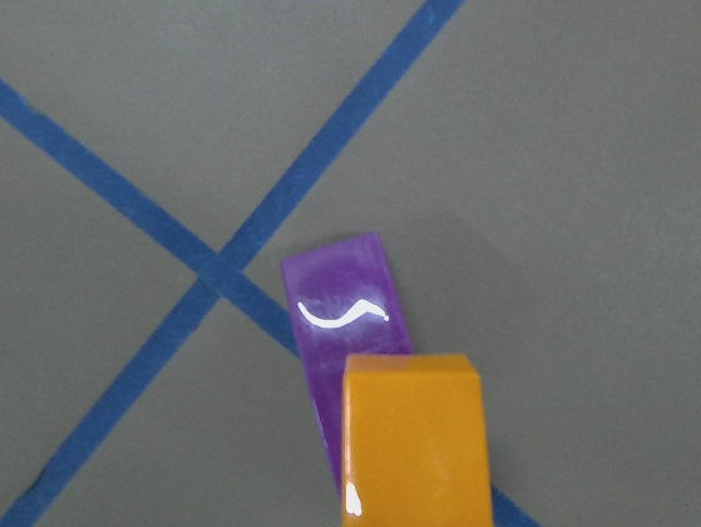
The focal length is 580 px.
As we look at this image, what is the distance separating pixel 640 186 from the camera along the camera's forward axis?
0.608ft

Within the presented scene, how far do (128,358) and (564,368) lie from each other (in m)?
0.144

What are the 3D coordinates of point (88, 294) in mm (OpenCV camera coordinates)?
(-87, 10, 194)

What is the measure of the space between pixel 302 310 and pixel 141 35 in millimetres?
105

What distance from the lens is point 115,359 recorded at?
19.5 centimetres

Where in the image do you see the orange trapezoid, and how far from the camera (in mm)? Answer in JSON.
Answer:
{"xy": [413, 447], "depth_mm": 130}

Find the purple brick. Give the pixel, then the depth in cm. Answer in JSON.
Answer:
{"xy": [340, 303], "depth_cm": 18.3}

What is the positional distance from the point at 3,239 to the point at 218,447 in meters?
0.100

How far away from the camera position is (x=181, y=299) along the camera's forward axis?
193 millimetres

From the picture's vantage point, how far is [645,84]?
0.604ft

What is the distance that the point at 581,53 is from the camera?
185 mm

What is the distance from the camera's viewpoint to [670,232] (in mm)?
186

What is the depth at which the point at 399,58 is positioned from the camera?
0.615 ft

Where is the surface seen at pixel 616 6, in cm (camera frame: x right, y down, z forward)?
(8.6, -8.3, 18.4)

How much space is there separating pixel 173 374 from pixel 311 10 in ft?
0.420

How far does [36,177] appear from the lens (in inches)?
7.63
